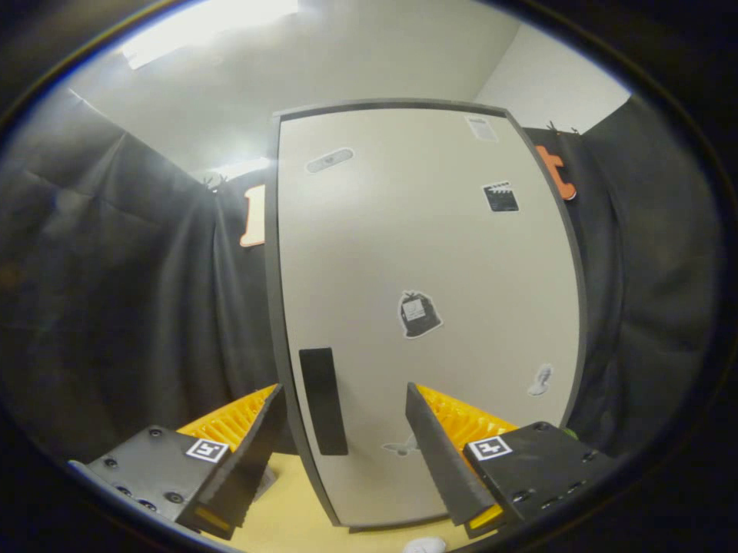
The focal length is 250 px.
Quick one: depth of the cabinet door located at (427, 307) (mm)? 214
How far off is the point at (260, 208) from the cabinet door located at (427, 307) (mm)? 820
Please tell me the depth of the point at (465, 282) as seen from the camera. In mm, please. 218
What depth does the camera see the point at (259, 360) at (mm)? 733
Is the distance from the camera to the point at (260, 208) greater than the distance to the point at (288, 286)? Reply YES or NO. YES
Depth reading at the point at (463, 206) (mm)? 233
